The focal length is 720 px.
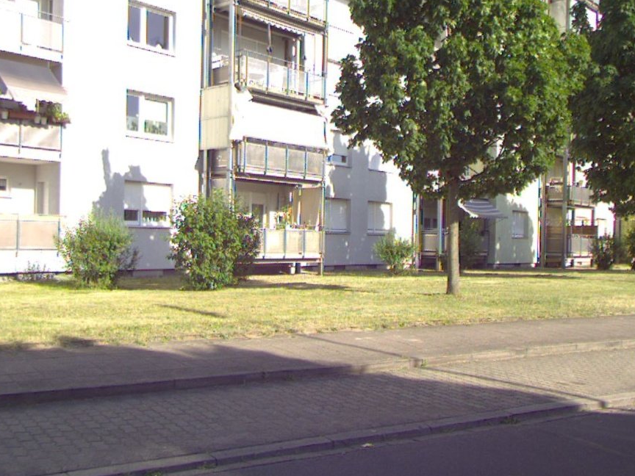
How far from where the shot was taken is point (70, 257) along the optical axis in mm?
17196

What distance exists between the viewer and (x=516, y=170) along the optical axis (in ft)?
50.1

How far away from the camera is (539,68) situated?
1367cm

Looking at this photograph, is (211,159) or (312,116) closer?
(211,159)

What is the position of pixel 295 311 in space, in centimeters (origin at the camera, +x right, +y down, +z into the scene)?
(-36, 109, 1124)

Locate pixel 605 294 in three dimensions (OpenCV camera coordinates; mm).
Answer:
(5959, 1133, 15821)

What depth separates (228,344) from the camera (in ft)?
28.1

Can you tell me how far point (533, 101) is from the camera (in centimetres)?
1372

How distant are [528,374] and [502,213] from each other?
104 ft

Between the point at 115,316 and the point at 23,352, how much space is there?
97.6 inches

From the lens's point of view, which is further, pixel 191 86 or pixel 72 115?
pixel 191 86

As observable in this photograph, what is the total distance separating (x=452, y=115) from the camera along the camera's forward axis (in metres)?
14.5

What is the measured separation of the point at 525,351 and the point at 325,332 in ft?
8.38

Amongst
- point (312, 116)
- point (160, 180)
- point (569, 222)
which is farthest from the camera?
point (569, 222)

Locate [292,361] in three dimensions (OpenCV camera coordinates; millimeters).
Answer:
(-280, 1283, 7889)

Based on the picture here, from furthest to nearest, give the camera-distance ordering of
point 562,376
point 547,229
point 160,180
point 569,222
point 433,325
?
point 569,222 → point 547,229 → point 160,180 → point 433,325 → point 562,376

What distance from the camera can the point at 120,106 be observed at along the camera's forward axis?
22.1 m

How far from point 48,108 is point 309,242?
10.7 m

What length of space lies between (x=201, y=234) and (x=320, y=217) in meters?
11.7

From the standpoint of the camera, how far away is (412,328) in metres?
10.4

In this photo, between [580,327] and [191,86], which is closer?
[580,327]

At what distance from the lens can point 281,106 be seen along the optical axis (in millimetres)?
25590

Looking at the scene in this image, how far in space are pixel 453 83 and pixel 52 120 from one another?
11775mm
